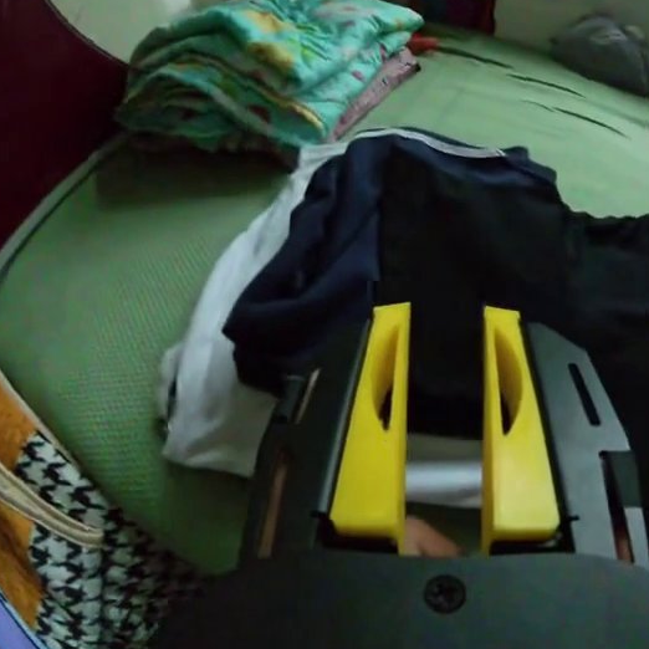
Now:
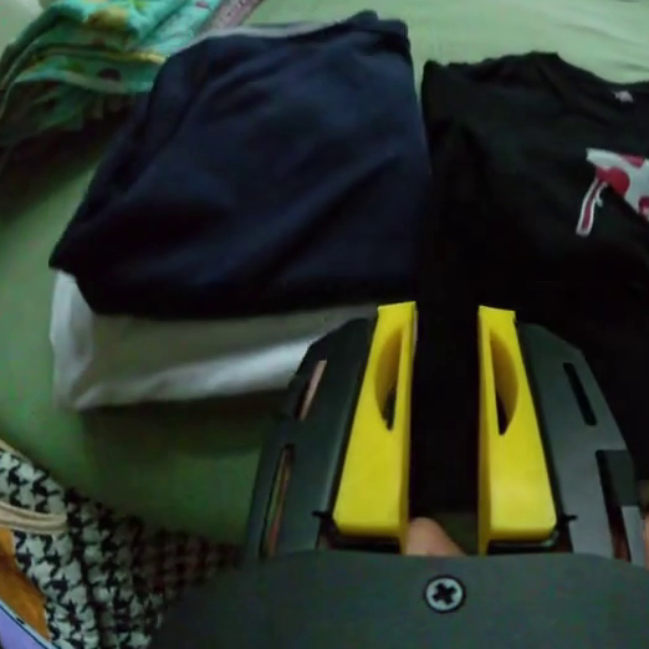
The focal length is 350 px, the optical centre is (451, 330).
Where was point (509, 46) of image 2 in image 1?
[620, 200]
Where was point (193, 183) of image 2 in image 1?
[377, 291]
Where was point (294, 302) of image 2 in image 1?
[444, 426]
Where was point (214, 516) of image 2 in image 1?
hidden
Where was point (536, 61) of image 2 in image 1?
[648, 225]
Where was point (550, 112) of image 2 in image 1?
out of view
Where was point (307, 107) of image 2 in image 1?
[477, 242]
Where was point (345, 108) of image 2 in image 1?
[508, 253]
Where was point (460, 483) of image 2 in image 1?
hidden
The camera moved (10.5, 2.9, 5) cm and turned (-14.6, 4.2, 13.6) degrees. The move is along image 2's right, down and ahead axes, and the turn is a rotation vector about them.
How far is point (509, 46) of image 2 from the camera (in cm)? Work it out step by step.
In image 1: (620, 200)
Lens distortion: too large to triangulate
Depth by eye ≈ 48.4 cm
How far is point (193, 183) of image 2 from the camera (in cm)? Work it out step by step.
In image 1: (377, 291)
Lens distortion: too large to triangulate
Depth by eye ≈ 21.4 cm
